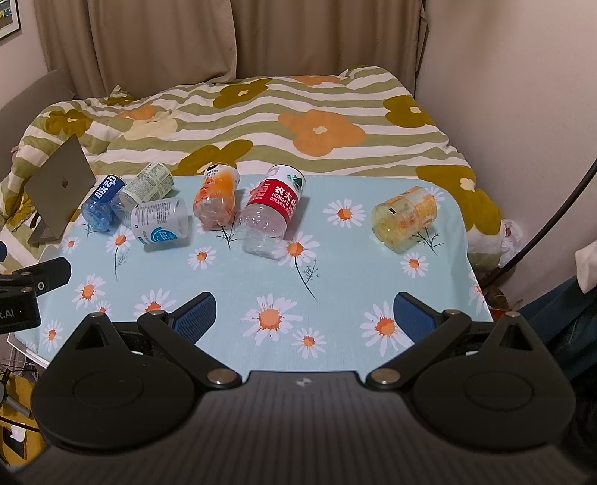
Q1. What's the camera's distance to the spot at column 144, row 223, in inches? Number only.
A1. 13.2

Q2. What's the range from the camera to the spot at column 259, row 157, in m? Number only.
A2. 0.742

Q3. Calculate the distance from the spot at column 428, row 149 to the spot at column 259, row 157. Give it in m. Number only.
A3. 0.486

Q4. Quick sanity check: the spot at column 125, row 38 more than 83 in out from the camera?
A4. no

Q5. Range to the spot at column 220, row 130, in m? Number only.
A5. 0.923

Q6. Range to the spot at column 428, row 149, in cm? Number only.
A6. 73.2

